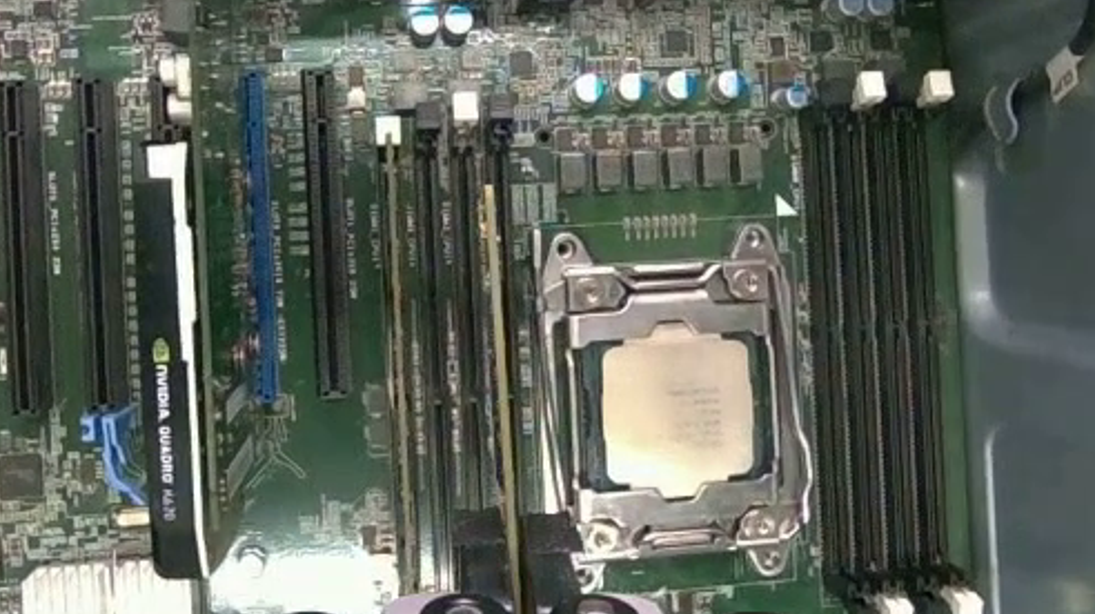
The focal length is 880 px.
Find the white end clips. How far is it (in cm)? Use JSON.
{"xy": [466, 105], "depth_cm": 23.4}
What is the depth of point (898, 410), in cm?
25.8
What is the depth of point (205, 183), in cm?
17.8
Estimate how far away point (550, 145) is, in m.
0.254
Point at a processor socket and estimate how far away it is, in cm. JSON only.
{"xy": [673, 405], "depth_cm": 24.8}
